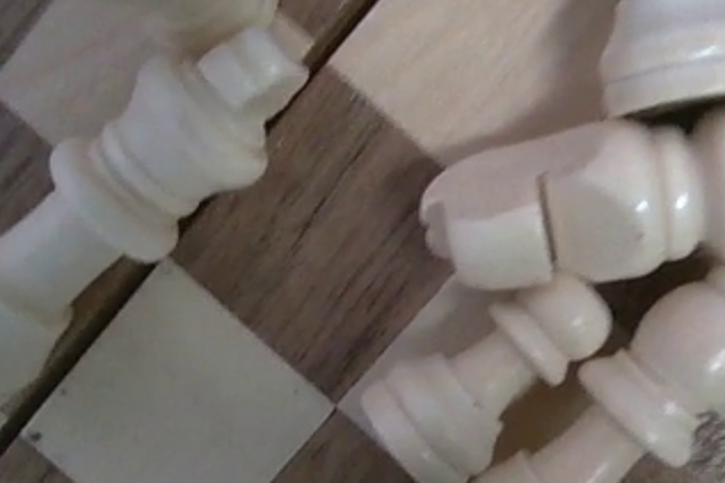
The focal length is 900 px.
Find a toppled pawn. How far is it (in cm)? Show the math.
Location: (435, 410)
Opposite edges: (394, 455), (594, 291)
Size in the image = √((594 − 394)² + (455 − 291)²) = 259 px
Actual size ≈ 2.8 cm
Depth = focal length × actual size ÷ size in the image = 900 × 2.8 ÷ 259 = 9.7 cm
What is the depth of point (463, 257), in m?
0.092
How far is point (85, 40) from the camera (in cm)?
10.6
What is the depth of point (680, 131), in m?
0.092
